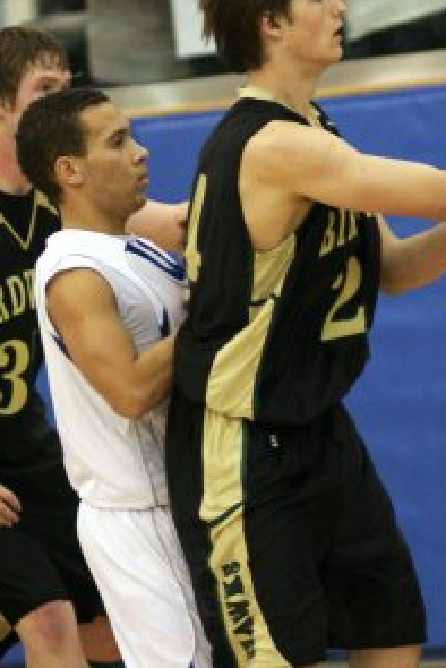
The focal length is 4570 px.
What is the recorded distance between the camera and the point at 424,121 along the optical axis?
13962 mm

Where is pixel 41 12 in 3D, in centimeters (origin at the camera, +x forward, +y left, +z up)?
(1467, 58, 103)

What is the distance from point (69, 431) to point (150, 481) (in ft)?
0.78

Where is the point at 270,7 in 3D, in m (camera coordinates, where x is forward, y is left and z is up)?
(8.58, -0.09, 0.61)

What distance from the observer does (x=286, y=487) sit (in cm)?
856

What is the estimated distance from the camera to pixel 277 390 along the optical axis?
853 cm

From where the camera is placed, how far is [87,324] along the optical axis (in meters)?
8.73

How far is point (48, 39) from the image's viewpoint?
32.4 ft

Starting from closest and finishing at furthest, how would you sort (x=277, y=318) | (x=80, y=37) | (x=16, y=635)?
(x=277, y=318), (x=16, y=635), (x=80, y=37)

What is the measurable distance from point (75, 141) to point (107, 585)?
876 mm

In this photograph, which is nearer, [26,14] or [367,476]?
[367,476]

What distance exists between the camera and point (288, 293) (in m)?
8.51

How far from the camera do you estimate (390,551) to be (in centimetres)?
885

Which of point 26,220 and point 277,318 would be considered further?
point 26,220

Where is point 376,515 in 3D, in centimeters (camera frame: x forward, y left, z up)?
(884, -30, -35)

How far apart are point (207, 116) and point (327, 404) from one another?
6.01m

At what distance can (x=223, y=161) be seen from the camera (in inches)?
337

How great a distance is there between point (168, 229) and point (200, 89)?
15.5ft

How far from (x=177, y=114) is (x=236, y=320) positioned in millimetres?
6137

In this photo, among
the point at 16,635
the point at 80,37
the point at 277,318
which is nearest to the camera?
the point at 277,318

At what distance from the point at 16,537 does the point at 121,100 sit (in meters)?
4.86

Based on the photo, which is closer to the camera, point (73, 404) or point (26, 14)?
point (73, 404)

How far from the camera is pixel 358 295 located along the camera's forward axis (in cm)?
873
